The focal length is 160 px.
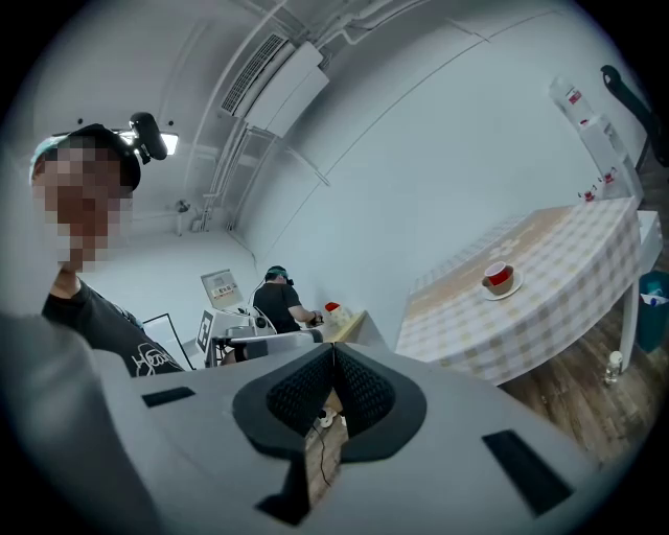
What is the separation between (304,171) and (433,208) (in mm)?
1447

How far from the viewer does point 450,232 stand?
3.588 ft

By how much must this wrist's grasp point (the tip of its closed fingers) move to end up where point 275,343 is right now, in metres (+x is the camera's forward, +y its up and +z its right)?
(0.036, -0.025, -0.051)

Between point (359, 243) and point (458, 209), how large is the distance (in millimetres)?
940

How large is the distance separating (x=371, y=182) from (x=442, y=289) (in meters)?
1.126

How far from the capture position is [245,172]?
1.941 m

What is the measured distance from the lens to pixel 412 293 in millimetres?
1026

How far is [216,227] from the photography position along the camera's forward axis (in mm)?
2330

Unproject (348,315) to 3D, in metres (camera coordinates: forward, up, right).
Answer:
(1.695, -0.558, 0.167)

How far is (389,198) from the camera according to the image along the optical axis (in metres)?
1.304

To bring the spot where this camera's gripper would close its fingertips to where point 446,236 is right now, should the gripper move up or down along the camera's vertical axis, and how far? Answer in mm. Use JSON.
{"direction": "up", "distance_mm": 284}

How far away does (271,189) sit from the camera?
2.022m

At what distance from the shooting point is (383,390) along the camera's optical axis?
62mm

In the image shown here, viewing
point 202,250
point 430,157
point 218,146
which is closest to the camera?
point 430,157

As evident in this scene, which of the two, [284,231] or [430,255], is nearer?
[430,255]

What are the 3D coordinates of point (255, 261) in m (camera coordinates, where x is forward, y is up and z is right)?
(2.564, 0.055, -1.353)

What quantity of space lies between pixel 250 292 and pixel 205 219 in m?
1.358

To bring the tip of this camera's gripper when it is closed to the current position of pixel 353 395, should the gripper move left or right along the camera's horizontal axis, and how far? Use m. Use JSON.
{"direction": "right", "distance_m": 0.020}

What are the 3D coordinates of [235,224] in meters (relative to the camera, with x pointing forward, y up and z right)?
(2.622, 0.765, -1.831)

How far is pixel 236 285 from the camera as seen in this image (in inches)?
84.83

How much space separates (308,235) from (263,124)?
1.349 metres

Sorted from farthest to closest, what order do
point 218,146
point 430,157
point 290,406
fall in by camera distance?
point 218,146 > point 430,157 > point 290,406

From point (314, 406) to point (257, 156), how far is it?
8.705ft

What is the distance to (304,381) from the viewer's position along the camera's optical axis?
0.076 m

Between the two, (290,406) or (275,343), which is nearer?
(290,406)

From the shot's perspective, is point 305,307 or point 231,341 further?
point 305,307

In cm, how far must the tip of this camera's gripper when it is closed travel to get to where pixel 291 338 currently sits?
5.4
